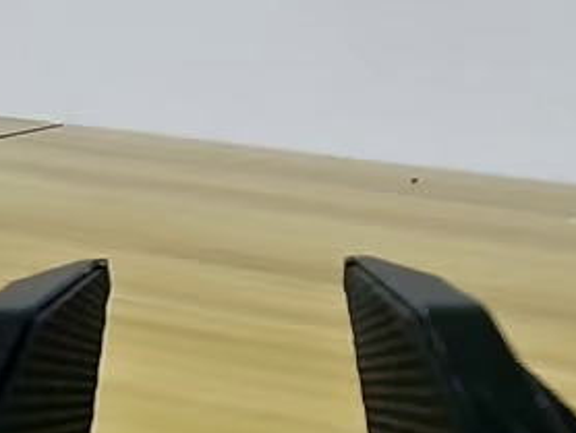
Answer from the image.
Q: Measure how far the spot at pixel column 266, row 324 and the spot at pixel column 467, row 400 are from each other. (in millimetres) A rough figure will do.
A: I'd say 196 millimetres.
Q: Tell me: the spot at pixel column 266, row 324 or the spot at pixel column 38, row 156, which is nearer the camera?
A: the spot at pixel column 266, row 324
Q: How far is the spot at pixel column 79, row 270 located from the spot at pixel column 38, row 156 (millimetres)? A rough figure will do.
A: About 421 millimetres.
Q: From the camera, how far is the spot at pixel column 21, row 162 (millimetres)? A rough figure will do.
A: It's about 452 millimetres away.
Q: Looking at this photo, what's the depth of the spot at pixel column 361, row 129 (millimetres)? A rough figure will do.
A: 537 millimetres.
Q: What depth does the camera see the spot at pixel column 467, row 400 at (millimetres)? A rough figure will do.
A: It's roughly 65 millimetres from the lens.
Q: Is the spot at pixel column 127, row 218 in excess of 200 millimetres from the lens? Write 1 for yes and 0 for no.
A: 1
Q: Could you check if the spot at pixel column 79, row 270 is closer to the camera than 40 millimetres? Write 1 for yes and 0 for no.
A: 0
